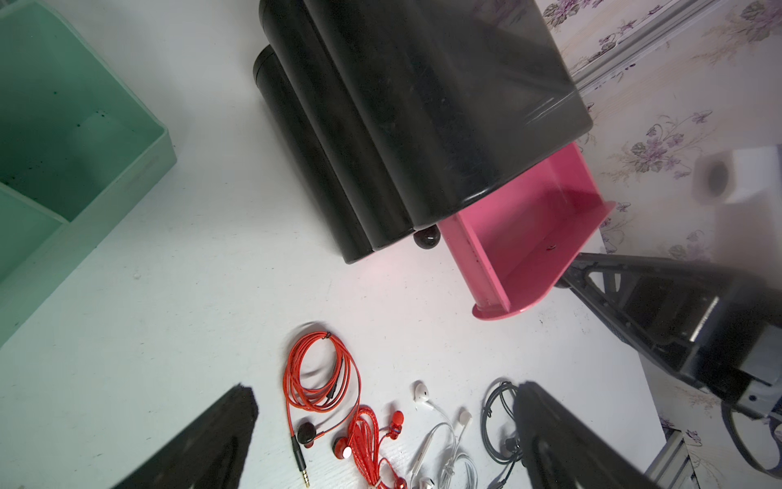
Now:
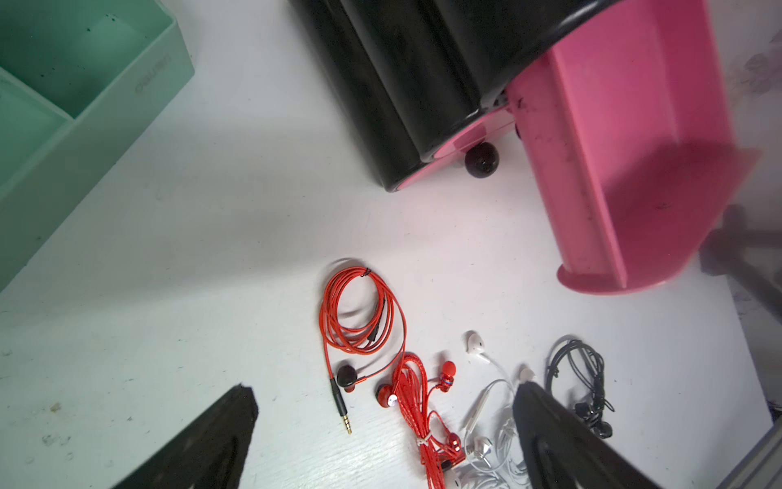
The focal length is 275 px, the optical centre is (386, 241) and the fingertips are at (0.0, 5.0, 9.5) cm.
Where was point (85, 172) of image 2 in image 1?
[69, 261]
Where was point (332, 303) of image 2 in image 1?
[295, 366]
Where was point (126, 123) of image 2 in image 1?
[112, 214]
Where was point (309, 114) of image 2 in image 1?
[280, 195]
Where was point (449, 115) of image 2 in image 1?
[394, 228]
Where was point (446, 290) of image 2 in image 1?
[396, 345]
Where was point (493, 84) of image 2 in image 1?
[421, 224]
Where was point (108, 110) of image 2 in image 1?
[100, 209]
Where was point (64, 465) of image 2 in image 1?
out of view
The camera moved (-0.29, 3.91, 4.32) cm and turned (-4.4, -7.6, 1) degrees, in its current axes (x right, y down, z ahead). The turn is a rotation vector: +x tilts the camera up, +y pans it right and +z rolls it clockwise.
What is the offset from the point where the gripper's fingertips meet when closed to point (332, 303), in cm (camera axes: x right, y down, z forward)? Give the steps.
Match in image 1: (295, 366)
Lens distortion: small, but non-square pixels can throw off triangulation
Estimated depth ≈ 20.9 cm
Right of the camera ≈ -4.1 cm
Down from the camera ≈ 4.4 cm
From the fingertips = (right, down, depth) − fingertips = (-4.1, 4.4, 20.9) − (0.0, 5.0, 9.5) = (-4.1, -0.6, 11.4) cm
Between the fingers? no
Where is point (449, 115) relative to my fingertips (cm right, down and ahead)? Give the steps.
Match in image 1: (394, 228)
Lens distortion: small, but non-square pixels can throw off triangulation
Estimated depth ≈ 14.7 cm
Right of the camera ≈ 3.4 cm
Down from the camera ≈ -6.3 cm
From the fingertips = (right, down, depth) − fingertips = (3.4, -6.3, 14.7) − (0.0, 5.0, 9.5) = (3.4, -11.3, 5.2) cm
Between the fingers? no
